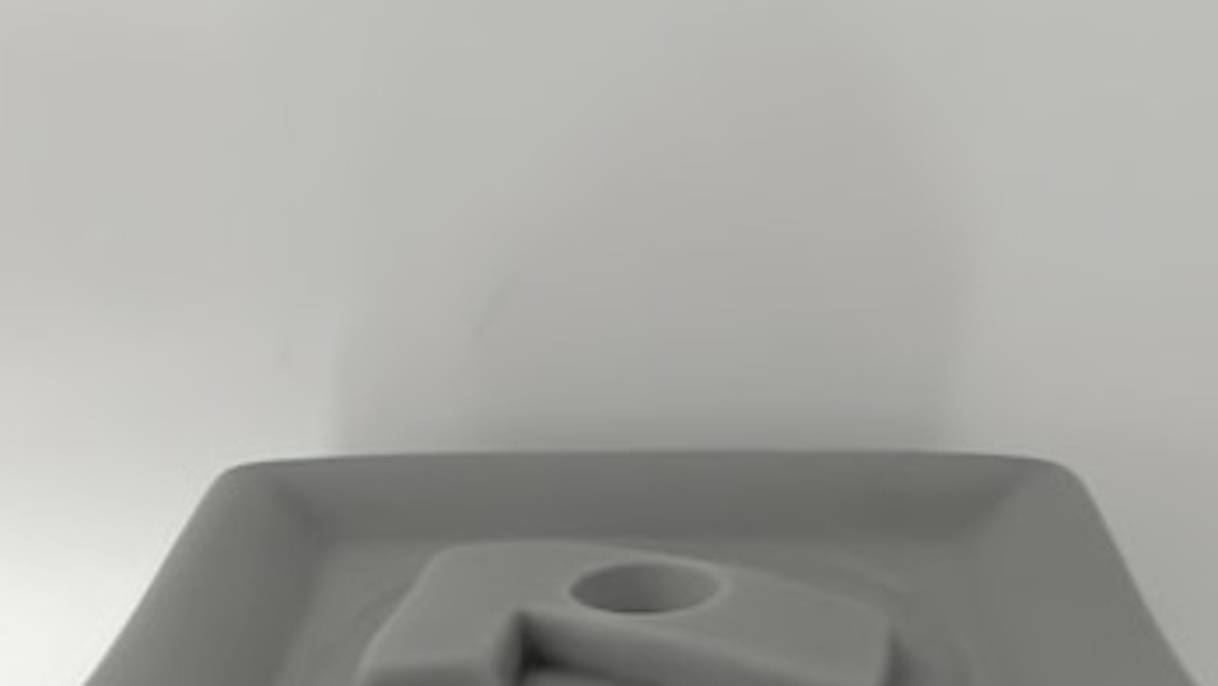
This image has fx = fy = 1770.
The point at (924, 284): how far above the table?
0.000 m
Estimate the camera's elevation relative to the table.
0.118 m
